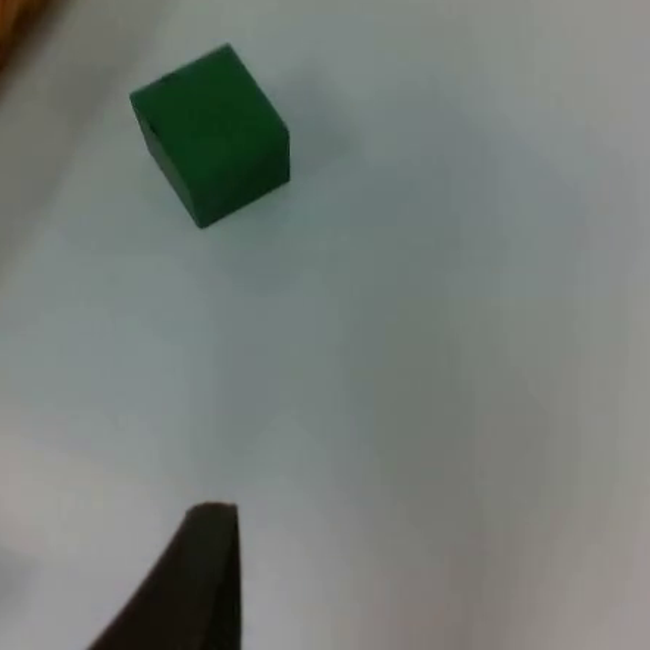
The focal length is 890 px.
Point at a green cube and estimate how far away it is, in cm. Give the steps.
Pixel: (211, 134)
Opposite edges: (178, 70), (252, 200)
Apparent span = sqrt((252 - 178)^2 + (200 - 70)^2) = 150 px
Actual span ≈ 6.4 cm
Distance from the camera = focal length * actual span / apparent span = 890 * 6.4 / 150 = 38.0 cm
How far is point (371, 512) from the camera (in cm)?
36.7
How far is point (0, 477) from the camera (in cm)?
37.4
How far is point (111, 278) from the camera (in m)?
0.399
